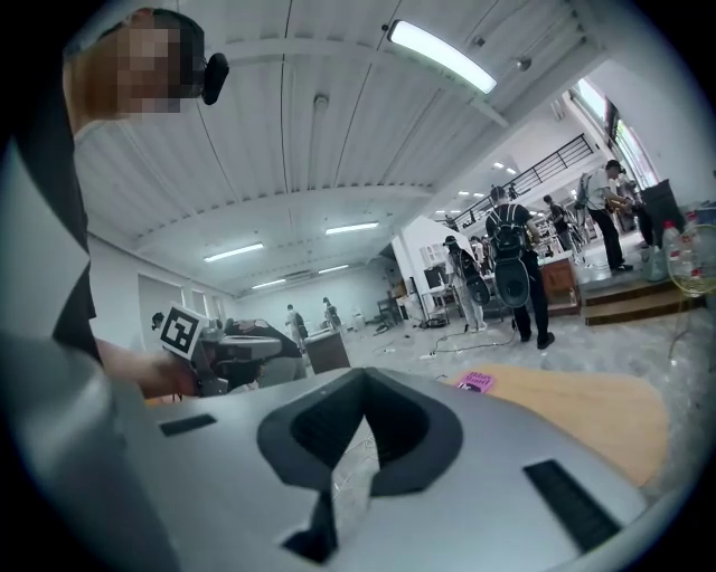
The camera sees pixel (272, 250) at a depth of 3.79 meters.
The range from the camera to pixel (470, 340) is 2.19 meters.
Between pixel (432, 372) and pixel (323, 265), the greater distance from the camera belongs to pixel (323, 265).
The difference in camera distance, pixel (345, 183) minus pixel (459, 362), is 0.74 meters.
The distance from the camera to pixel (242, 173) is 1.57 meters.
Pixel (459, 362) and pixel (242, 173) sit about 3.47 meters from each other.
